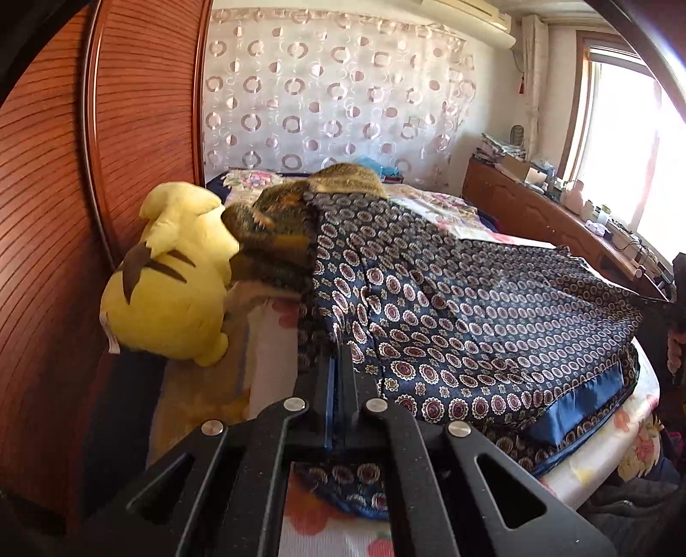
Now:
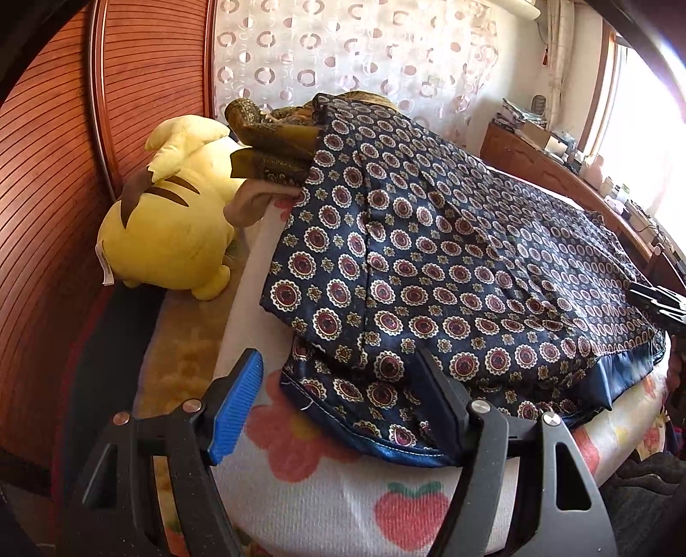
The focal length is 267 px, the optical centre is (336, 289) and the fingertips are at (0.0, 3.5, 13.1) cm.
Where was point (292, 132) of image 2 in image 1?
[285, 242]
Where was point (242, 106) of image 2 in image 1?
[237, 213]
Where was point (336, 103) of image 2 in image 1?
[320, 199]
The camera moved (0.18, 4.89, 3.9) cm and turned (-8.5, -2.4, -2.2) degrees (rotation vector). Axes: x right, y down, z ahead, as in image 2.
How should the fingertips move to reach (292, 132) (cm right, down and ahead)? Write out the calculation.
In image 1: (285, 242)
Lens distortion: too large to triangulate
Depth: about 17.9 cm
Right of the camera: about -3.4 cm
Down from the camera: about -12.2 cm
From the fingertips = (right, down, depth) - fingertips = (-3.4, -12.2, 17.9) - (0.0, 3.5, 13.1) = (-3.4, -15.7, 4.8) cm
Would closing now pinch that exact spot? no
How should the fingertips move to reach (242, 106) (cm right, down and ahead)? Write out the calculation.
In image 1: (237, 213)
Lens distortion: too large to triangulate
Depth: about 17.2 cm
Right of the camera: about -7.8 cm
Down from the camera: about -15.2 cm
From the fingertips = (right, down, depth) - fingertips = (-7.8, -15.2, 17.2) - (0.0, 3.5, 13.1) = (-7.8, -18.7, 4.1) cm
Would closing now pinch that exact spot? no
